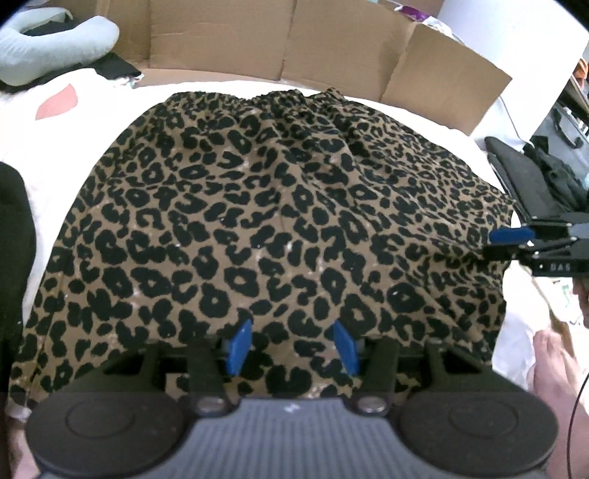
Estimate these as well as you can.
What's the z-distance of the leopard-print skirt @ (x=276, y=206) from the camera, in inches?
about 8.9 in
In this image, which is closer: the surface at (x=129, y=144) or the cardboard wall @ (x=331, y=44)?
the surface at (x=129, y=144)
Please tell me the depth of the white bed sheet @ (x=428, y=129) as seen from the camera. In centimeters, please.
about 39.2 cm
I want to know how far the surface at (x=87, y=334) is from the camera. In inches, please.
about 5.8 in
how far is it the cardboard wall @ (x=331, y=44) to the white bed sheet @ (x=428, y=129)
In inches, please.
about 9.1 in
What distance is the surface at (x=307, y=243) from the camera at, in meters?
about 0.214 m
